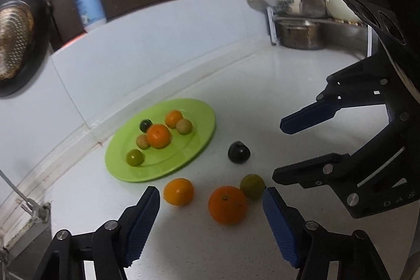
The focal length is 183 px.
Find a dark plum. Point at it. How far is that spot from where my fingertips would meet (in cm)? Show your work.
Where the fingertips would meet: at (210, 189), depth ≈ 13.1 cm
Dark plum: at (238, 152), depth ≈ 22.9 cm
Ahead = object depth - fingertip depth = 22.9 - 13.1 = 9.8 cm
Right of the fingertips ≈ 3.5 cm
Down from the fingertips ≈ -2.1 cm
Distance = √(ahead² + right² + down²) = √(9.8² + 3.5² + (-2.1)²) = 10.6 cm
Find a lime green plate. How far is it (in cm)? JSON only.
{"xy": [200, 131], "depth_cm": 29.5}
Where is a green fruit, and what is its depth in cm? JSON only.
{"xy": [252, 186], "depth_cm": 18.6}
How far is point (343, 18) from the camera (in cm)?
36.2
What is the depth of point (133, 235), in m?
0.07
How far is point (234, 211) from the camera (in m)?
0.17
